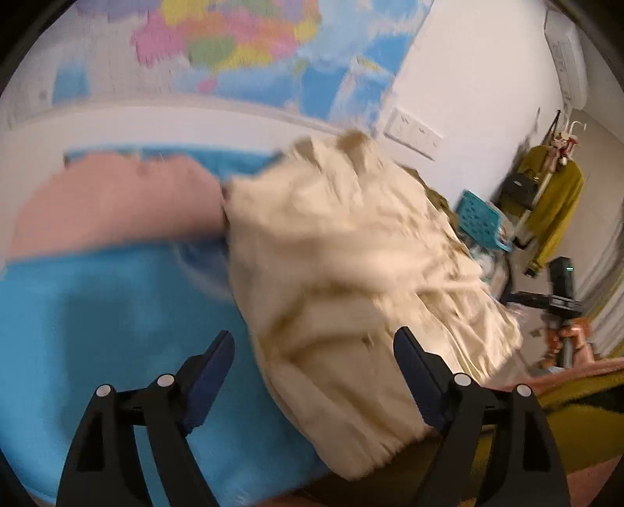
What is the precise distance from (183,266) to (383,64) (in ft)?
1.925

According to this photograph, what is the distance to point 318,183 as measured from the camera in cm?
38.7

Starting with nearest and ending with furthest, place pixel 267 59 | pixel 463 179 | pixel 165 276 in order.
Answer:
pixel 165 276 → pixel 267 59 → pixel 463 179

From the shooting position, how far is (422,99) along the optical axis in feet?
1.624

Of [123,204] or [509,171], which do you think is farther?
[509,171]

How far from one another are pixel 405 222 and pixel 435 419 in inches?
13.08

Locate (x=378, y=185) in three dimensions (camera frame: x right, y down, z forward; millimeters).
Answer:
(116, -144, 410)

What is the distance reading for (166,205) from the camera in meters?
0.248

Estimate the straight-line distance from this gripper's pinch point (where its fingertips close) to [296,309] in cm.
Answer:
8.4

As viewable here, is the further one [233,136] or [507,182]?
[507,182]

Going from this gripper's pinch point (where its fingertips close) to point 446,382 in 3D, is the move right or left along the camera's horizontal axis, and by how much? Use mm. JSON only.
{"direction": "right", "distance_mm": 46}

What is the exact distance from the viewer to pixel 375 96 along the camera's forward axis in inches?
18.17

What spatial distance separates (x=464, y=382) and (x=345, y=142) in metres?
0.473

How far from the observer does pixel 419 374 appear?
79mm

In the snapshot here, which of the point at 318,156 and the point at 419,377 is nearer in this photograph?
the point at 419,377

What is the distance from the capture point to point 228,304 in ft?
0.766

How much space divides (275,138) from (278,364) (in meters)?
0.474

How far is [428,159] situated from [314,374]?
0.741 metres

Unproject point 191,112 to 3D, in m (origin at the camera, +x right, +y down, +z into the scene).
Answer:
(-0.249, -0.305, 0.366)

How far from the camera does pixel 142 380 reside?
0.139m

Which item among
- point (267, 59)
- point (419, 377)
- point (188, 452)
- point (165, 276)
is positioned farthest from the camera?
point (267, 59)

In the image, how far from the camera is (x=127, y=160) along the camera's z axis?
218mm

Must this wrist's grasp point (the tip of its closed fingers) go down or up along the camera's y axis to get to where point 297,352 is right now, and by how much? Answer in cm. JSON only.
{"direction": "down", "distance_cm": 4.2}

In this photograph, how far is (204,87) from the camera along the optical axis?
13.45 inches

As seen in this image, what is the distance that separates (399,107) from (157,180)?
580 millimetres

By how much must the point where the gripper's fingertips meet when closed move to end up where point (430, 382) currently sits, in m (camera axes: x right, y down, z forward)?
(0.041, 0.007, -0.060)

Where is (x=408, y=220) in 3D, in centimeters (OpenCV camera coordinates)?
(15.1, -7.0, 36.0)
